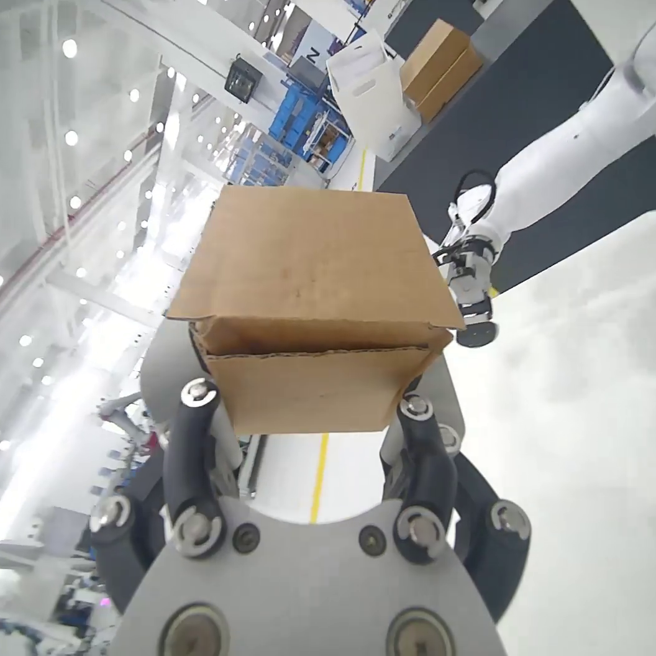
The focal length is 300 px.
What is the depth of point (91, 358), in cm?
697.2
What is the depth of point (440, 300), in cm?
8.9
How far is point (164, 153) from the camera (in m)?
7.27
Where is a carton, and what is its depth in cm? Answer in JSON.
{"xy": [307, 292], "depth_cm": 8.9}
